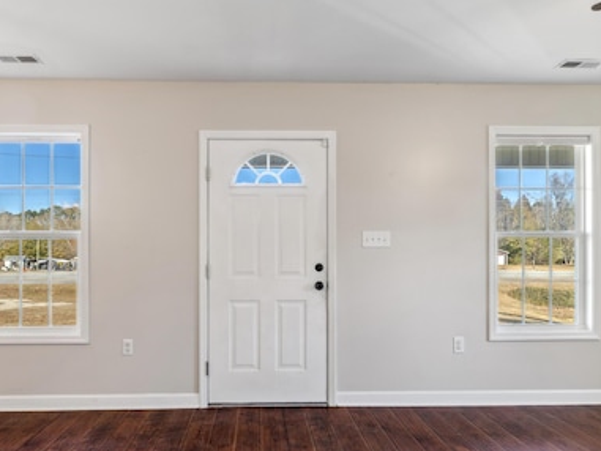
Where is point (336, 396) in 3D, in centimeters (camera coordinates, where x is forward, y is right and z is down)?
(376, 28, 134)

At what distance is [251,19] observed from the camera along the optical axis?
2.87 m

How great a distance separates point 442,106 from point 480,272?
1.35m

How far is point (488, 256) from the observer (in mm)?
3958

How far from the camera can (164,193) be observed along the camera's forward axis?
3784 millimetres

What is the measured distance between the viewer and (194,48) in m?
3.23

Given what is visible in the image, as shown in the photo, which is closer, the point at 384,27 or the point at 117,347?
the point at 384,27

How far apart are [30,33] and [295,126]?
1.89 metres

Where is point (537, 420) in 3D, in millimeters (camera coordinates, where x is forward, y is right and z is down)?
(3513, 1689, 1401)

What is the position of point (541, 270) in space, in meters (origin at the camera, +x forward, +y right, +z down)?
(4.10, 1.97, 0.38)

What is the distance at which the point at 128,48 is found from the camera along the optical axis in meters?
3.21

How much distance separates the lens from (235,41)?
315 centimetres

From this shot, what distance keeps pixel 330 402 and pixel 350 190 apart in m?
1.68

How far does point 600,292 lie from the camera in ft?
13.1

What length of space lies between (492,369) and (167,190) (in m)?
2.93

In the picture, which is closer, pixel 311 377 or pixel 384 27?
pixel 384 27

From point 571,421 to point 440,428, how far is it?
3.19 feet

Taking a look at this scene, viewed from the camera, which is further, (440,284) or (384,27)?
(440,284)

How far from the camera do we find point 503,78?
391 centimetres

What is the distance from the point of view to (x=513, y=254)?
4081mm

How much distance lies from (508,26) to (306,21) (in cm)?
120
